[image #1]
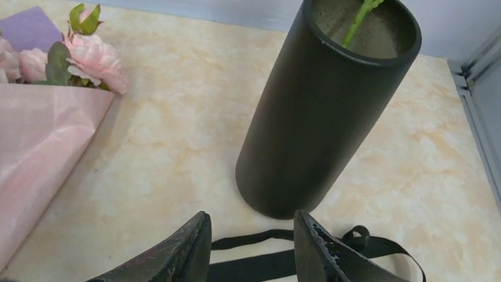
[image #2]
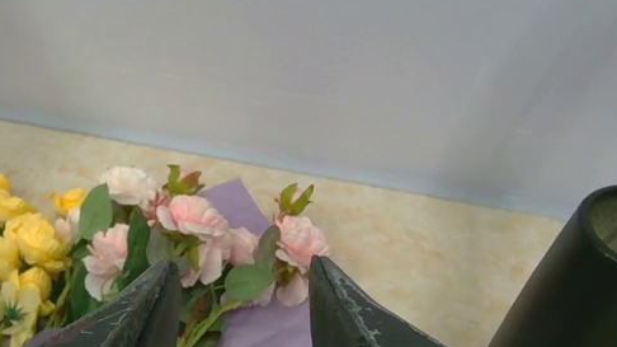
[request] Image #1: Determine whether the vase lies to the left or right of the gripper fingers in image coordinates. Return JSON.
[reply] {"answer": "right"}
